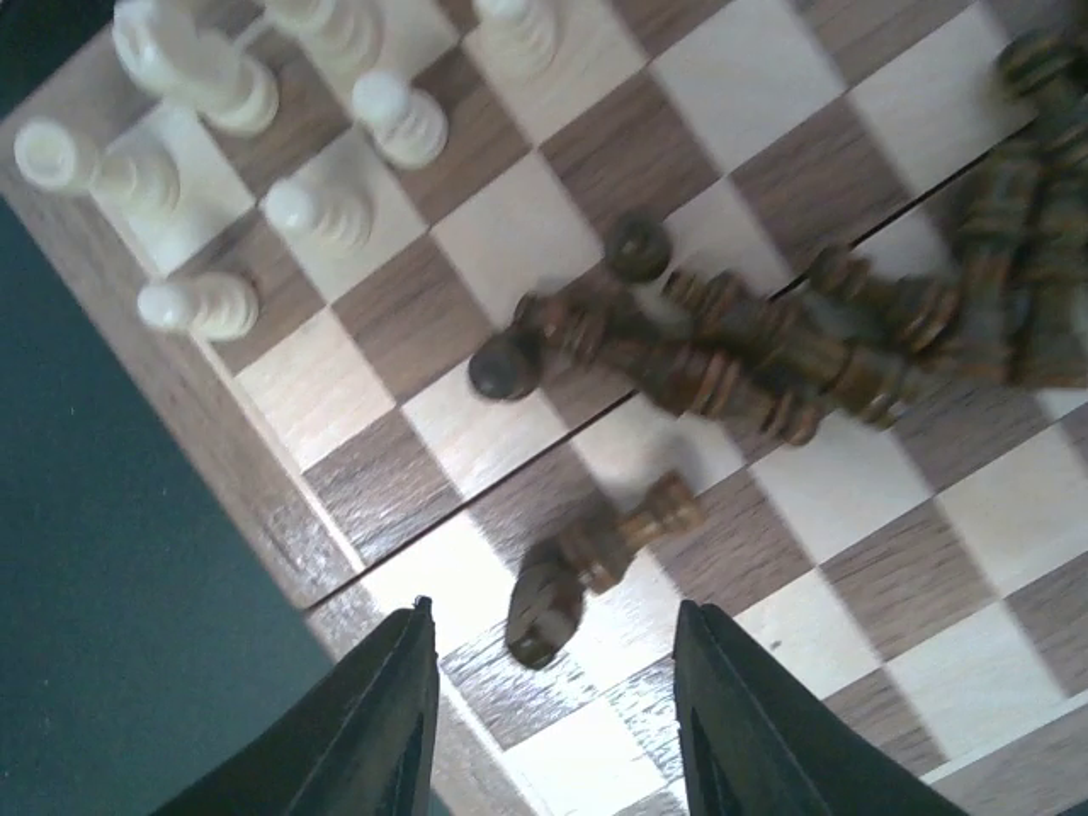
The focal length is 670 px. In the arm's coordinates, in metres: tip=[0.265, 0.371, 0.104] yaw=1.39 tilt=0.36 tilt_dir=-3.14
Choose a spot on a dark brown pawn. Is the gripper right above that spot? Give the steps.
Dark brown pawn: pixel (915, 310)
Where the gripper would land: (571, 535)
Offset right in the image: about 0.069 m
Offset up in the image: about 0.049 m
Image right, in the arm's axes = (cos(yaw), sin(yaw)) = (cos(1.39), sin(1.39)) = (0.180, 0.984)
Image up, in the arm's axes = (-sin(yaw), cos(yaw)) = (-0.984, 0.180)
Move = offset right * image right + offset up * image up = 0.069 * (0.180, 0.984) + 0.049 * (-0.984, 0.180) = (-0.036, 0.077) m
Target = tip + move = (0.265, 0.371) + (-0.036, 0.077) = (0.229, 0.448) m
Distance to move = sqrt((-0.036)^2 + 0.077^2) = 0.085 m
Lined up (within 0.02 m)? 0.085 >= 0.02, so no
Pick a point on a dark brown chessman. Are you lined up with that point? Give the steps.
Dark brown chessman: pixel (590, 556)
Where the gripper would land: (571, 535)
Offset right in the image: about 0.005 m
Offset up in the image: about -0.003 m
Image right, in the arm's axes = (cos(yaw), sin(yaw)) = (cos(1.39), sin(1.39)) = (0.180, 0.984)
Image up, in the arm's axes = (-sin(yaw), cos(yaw)) = (-0.984, 0.180)
Move = offset right * image right + offset up * image up = 0.005 * (0.180, 0.984) + (-0.003) * (-0.984, 0.180) = (0.004, 0.004) m
Target = tip + move = (0.265, 0.371) + (0.004, 0.004) = (0.269, 0.375) m
Distance to move = sqrt(0.004^2 + 0.004^2) = 0.006 m
Lined up (within 0.02 m)? 0.006 < 0.02, so yes
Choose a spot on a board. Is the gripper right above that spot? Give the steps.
Board: pixel (905, 565)
Where the gripper would land: (571, 535)
Offset right in the image: about 0.078 m
Offset up in the image: about -0.009 m
Image right, in the arm's axes = (cos(yaw), sin(yaw)) = (cos(1.39), sin(1.39)) = (0.180, 0.984)
Image up, in the arm's axes = (-sin(yaw), cos(yaw)) = (-0.984, 0.180)
Move = offset right * image right + offset up * image up = 0.078 * (0.180, 0.984) + (-0.009) * (-0.984, 0.180) = (0.023, 0.075) m
Target = tip + move = (0.265, 0.371) + (0.023, 0.075) = (0.288, 0.446) m
Distance to move = sqrt(0.023^2 + 0.075^2) = 0.078 m
Lined up (within 0.02 m)? 0.078 >= 0.02, so no
